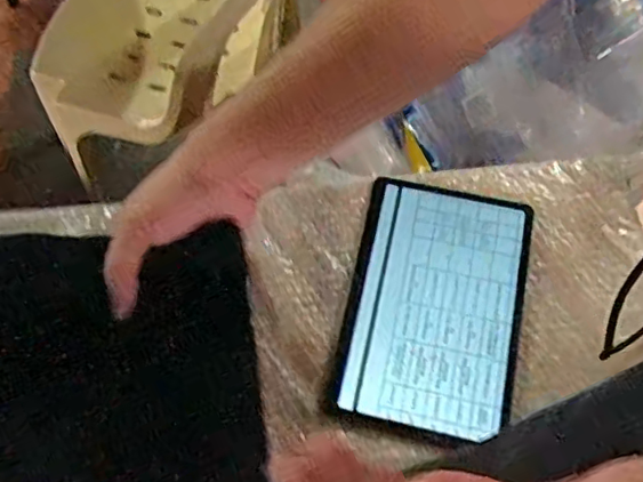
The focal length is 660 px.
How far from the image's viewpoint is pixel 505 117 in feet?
2.834

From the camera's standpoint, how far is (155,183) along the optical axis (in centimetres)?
38.5

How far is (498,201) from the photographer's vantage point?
0.695m

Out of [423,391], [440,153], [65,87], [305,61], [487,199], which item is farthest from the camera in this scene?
[65,87]

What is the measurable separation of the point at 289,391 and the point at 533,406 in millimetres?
221

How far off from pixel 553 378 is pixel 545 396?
0.020 metres

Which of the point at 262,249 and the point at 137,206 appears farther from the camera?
the point at 262,249

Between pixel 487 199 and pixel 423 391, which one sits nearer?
pixel 423 391

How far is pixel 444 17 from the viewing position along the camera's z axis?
0.361m

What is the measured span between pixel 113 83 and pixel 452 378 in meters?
0.781

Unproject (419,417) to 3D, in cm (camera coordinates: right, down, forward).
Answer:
(8.9, 16.0, 60.3)

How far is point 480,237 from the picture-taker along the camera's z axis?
26.52 inches

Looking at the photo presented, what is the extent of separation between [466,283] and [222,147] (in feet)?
1.132

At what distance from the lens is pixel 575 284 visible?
654 millimetres

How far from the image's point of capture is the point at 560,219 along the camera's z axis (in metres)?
0.686

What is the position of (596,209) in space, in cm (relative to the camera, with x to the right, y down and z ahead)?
(28.3, -3.2, 69.2)

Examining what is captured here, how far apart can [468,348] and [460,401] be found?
5.1 centimetres

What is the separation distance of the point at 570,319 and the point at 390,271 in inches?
6.91

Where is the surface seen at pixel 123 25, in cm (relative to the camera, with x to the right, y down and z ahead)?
(-34.5, -37.6, 113.7)

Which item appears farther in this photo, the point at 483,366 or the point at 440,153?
the point at 440,153

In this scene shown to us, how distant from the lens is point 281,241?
66.8cm

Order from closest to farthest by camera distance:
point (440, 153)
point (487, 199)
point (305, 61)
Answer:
1. point (305, 61)
2. point (487, 199)
3. point (440, 153)

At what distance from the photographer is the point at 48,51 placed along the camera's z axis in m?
1.066
